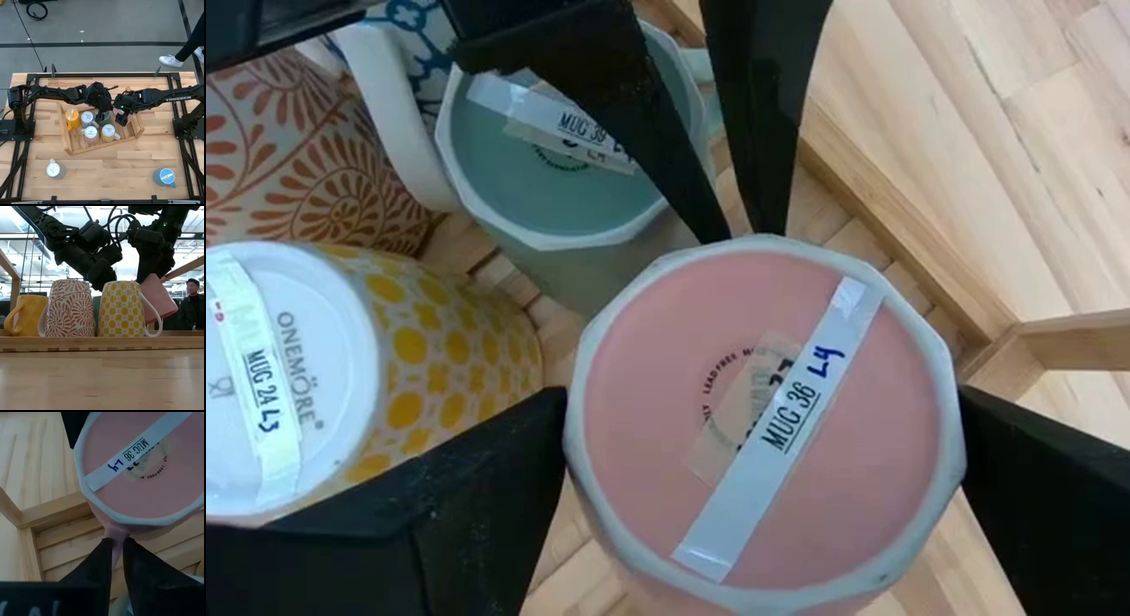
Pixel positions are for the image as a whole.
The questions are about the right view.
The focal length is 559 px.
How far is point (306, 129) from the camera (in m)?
0.162
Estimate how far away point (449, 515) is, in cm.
6.6
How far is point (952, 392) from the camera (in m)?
0.099
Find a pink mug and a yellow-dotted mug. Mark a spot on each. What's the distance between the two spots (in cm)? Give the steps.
Pink mug: pixel (765, 419), depth ~ 10.0 cm
Yellow-dotted mug: pixel (323, 386), depth ~ 13.2 cm
Difference in the image plane ~ 10.3 cm
Depth difference = 13.2 - 10.0 = 3.2 cm
Straight-line distance = sqrt(difference in the image plane**2 + depth difference**2) = sqrt(10.3**2 + 3.2**2) = 10.8 cm
